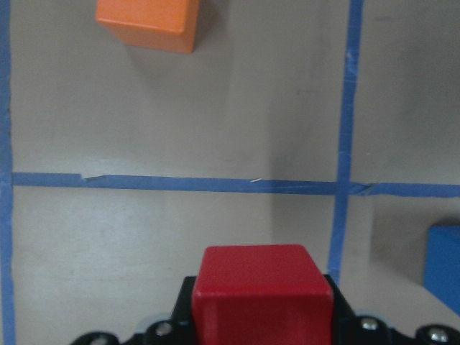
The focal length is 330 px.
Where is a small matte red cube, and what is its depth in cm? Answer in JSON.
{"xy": [261, 295], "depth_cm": 12.5}
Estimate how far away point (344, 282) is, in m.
0.254
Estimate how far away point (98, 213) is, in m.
0.246
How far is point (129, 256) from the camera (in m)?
0.250
